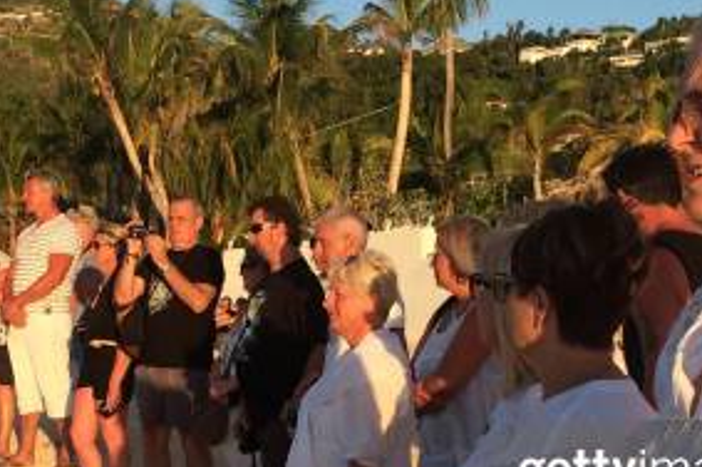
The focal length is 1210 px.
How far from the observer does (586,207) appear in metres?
2.19

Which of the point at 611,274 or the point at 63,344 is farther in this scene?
the point at 63,344

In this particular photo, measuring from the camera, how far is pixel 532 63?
225 feet

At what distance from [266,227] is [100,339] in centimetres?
178

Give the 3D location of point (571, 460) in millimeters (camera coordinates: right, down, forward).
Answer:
(374, 384, 2025)

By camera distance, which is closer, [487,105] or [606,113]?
[487,105]

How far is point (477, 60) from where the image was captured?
64078 mm

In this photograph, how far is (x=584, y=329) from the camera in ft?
7.03

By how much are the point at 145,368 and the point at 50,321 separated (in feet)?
3.82

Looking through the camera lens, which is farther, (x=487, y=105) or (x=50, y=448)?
(x=487, y=105)

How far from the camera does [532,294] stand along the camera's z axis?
7.15ft

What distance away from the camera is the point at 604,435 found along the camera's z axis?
2024 mm

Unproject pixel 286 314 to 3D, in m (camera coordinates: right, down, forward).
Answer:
(-0.29, 0.36, 5.43)

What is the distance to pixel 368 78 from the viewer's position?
5088 centimetres

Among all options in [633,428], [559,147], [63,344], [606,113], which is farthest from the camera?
[606,113]

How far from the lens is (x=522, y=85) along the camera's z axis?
163 ft

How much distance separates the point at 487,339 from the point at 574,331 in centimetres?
159

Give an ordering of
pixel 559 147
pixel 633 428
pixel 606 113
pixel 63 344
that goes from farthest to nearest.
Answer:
pixel 606 113
pixel 559 147
pixel 63 344
pixel 633 428

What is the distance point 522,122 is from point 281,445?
29.2 m

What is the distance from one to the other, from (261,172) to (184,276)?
24.0m

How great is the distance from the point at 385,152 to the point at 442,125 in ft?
5.37

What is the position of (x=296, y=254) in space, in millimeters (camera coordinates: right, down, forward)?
(-256, 100, 5697)

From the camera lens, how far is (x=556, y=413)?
2.10 metres
